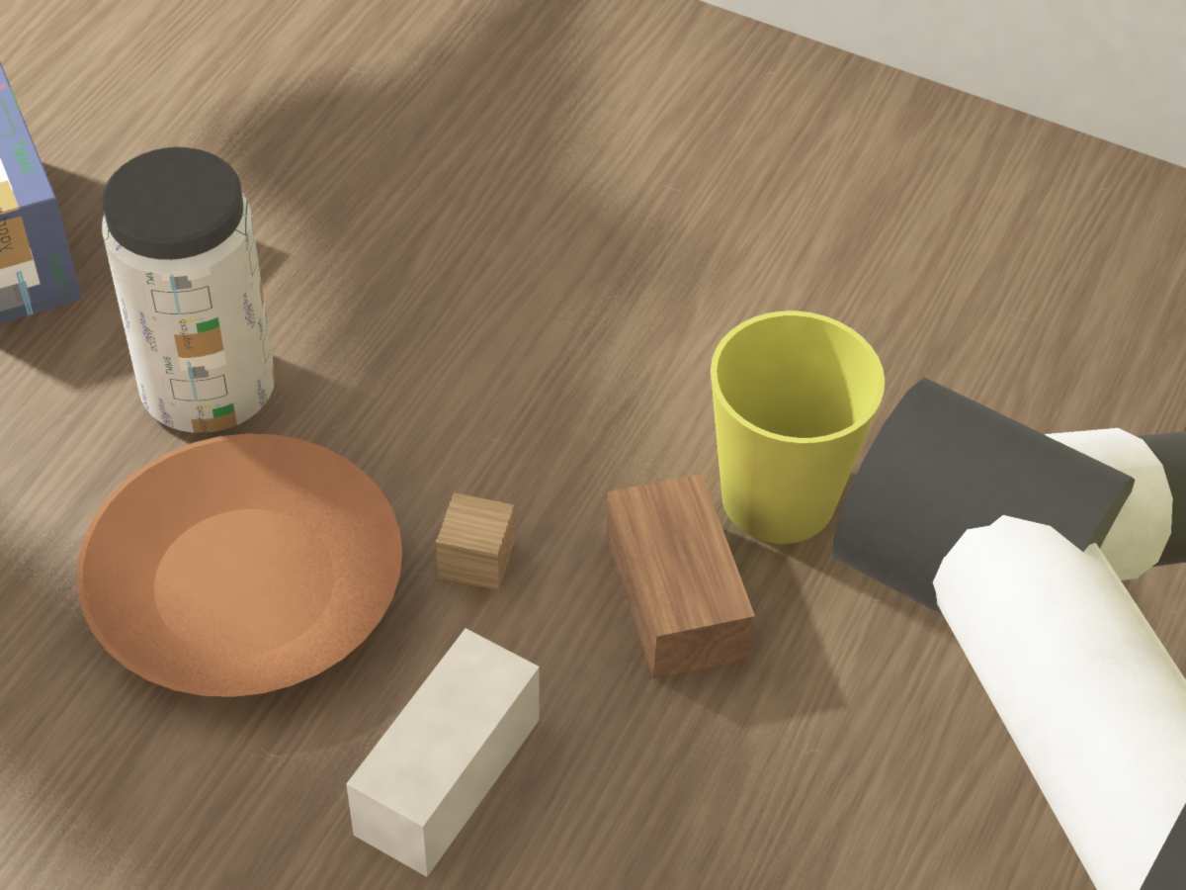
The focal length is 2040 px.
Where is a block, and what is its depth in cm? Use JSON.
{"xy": [679, 576], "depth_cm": 99.7}
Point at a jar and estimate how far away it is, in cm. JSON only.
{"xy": [189, 288], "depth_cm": 100.2}
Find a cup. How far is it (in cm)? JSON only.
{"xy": [797, 400], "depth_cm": 106.3}
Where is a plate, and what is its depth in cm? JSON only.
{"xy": [239, 565], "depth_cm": 103.6}
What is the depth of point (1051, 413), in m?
1.117
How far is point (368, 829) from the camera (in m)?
0.933
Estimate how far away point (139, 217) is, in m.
0.988
